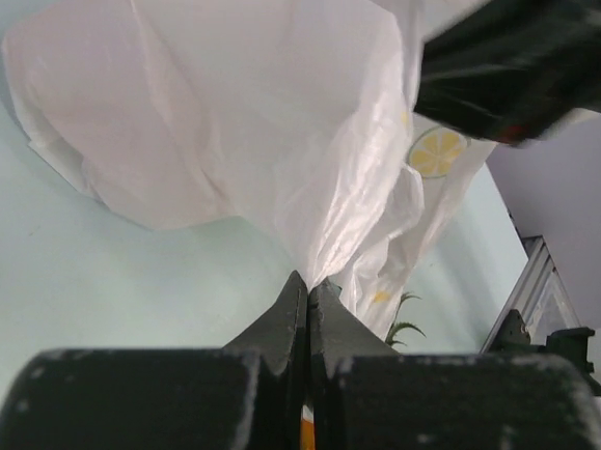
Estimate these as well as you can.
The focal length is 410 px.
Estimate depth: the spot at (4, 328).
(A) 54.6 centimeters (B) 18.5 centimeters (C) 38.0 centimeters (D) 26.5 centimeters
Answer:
(D)
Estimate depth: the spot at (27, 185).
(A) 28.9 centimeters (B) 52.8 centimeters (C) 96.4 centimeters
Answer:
(A)
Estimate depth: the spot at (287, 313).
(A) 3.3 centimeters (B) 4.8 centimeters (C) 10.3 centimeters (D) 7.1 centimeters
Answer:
(C)
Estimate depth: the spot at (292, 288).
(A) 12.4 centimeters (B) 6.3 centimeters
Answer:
(A)
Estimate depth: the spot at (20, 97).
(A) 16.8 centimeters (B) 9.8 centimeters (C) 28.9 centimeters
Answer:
(C)
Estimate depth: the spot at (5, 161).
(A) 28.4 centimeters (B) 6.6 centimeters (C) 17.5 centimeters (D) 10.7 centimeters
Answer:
(A)
